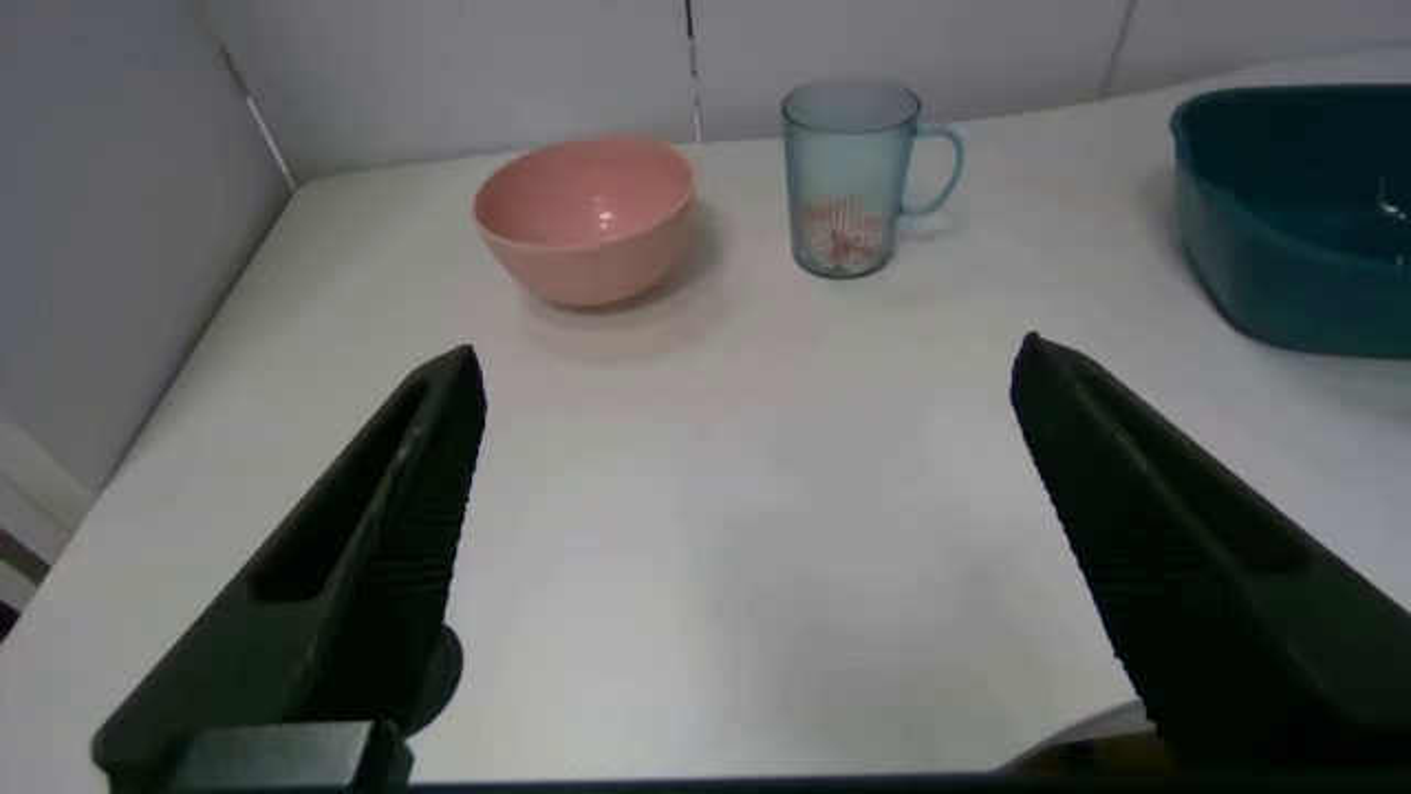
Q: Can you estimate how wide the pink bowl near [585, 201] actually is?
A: 14.2 cm
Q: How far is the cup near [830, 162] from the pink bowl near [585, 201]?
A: Just about 17.8 cm.
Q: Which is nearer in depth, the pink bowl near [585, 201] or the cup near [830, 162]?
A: It's the cup.
